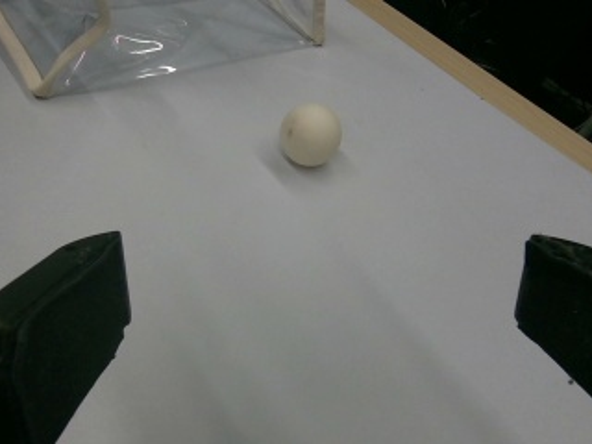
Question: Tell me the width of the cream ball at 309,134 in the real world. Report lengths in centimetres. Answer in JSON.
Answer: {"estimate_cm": 3.8}

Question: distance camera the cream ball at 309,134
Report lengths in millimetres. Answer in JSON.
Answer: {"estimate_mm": 242}

